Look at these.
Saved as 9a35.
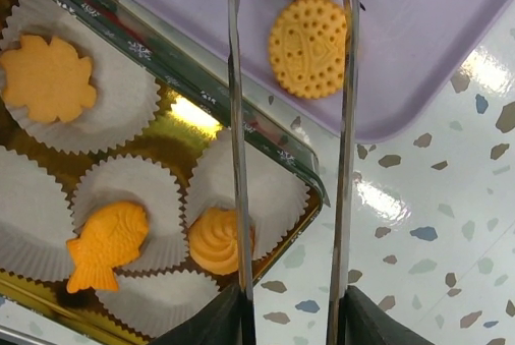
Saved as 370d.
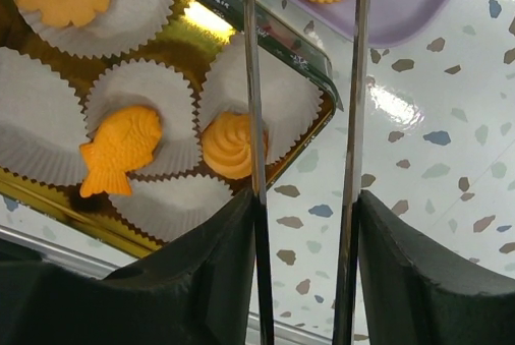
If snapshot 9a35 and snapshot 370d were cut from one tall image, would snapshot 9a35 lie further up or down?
up
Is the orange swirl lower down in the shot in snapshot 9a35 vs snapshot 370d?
yes
